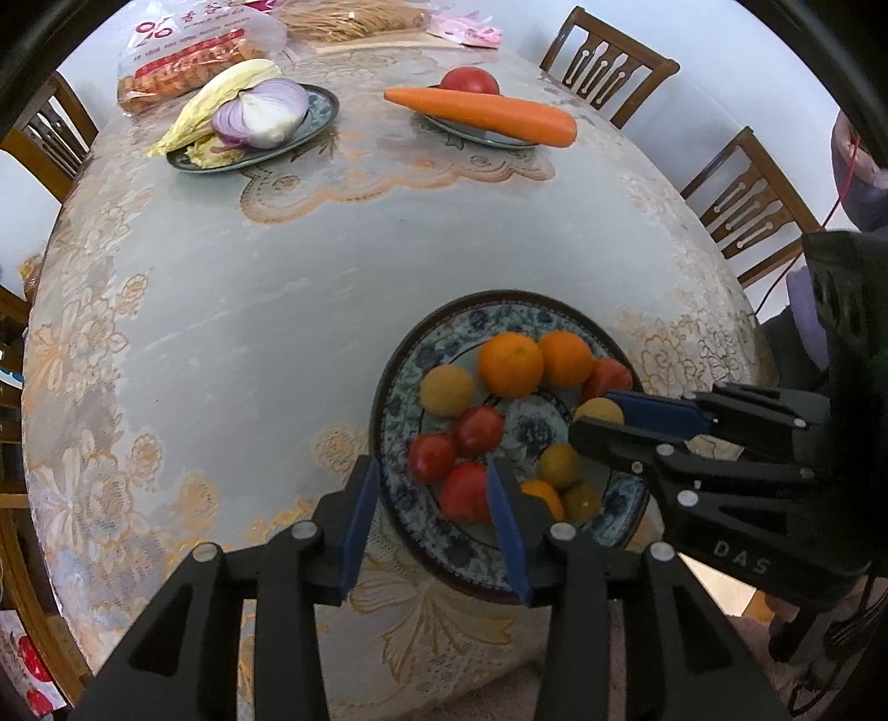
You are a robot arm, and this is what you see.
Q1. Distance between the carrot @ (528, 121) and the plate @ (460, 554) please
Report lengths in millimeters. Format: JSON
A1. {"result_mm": 344}

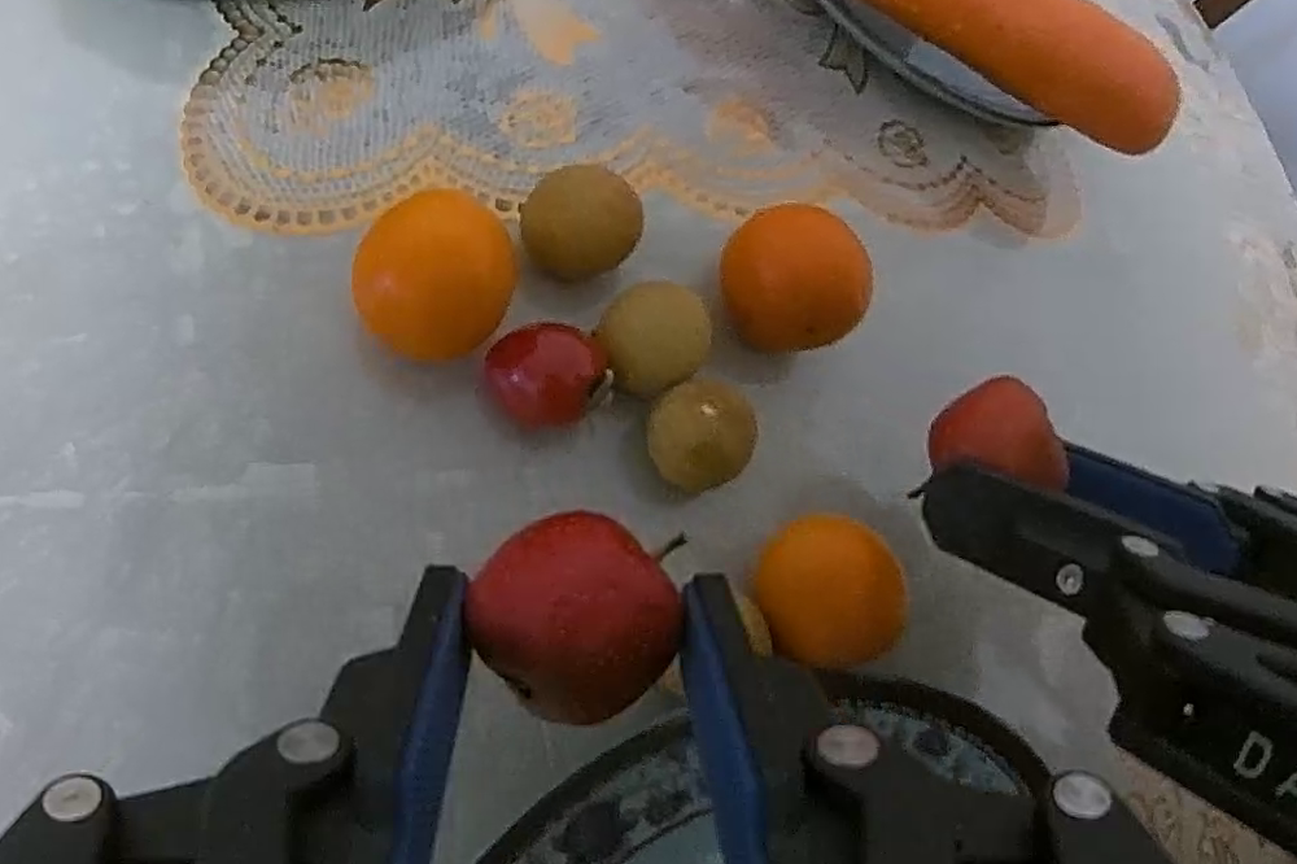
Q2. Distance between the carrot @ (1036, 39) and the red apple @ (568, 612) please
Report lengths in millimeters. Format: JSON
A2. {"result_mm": 221}

